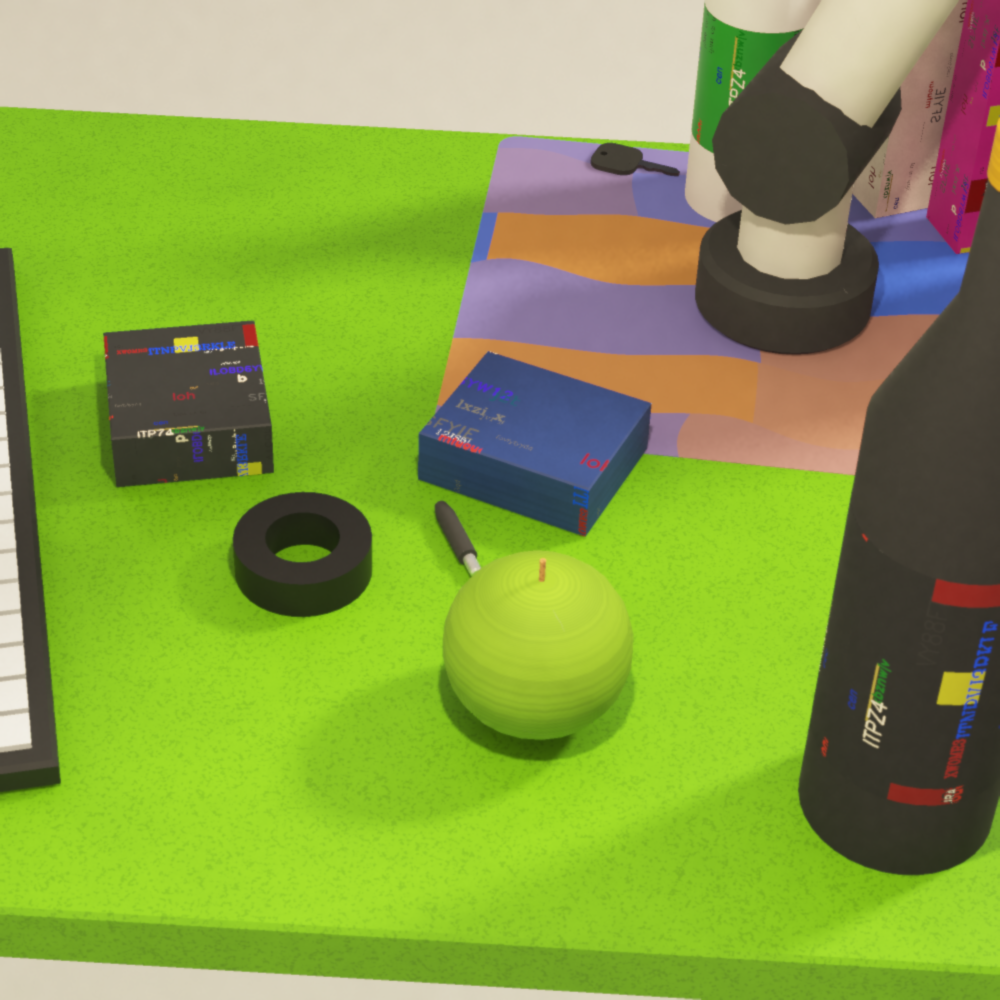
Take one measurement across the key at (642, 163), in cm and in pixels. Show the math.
Actual span: about 4.9 cm
Endpoints: (593, 153), (679, 172)
Span in the image = sqrt((679 - 593)^2 + (172 - 153)^2) = 88 px
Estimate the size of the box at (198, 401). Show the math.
Actual span: about 7.1 cm
Endpoints: (109, 410), (266, 395)
Span in the image = sqrt((266 - 109)^2 + (410 - 395)^2) = 158 px
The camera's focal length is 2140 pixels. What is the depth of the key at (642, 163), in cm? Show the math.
Distance from the camera = focal length * actual span / span in the image = 2140 * 4.9 / 88 = 119.2 cm
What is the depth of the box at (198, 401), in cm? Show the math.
Distance from the camera = focal length * actual span / span in the image = 2140 * 7.1 / 158 = 96.2 cm
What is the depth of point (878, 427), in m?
0.710
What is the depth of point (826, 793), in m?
0.807
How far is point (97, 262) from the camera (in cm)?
109.9
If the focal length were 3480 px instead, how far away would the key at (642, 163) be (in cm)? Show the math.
Distance from the camera = focal length * actual span / span in the image = 3480 * 4.9 / 88 = 193.8 cm
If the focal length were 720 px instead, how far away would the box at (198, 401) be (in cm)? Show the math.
Distance from the camera = focal length * actual span / span in the image = 720 * 7.1 / 158 = 32.4 cm
